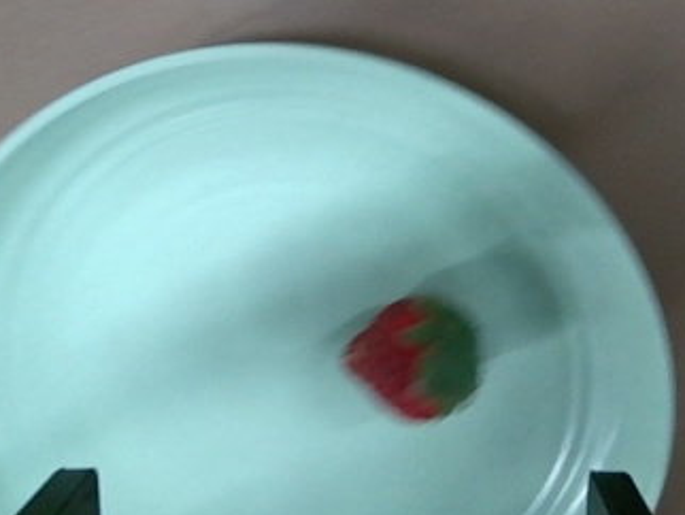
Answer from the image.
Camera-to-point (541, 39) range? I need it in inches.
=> 7.9 inches from the camera.
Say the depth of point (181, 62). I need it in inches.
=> Roughly 7.3 inches.
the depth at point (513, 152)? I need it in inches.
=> 7.4 inches or so.
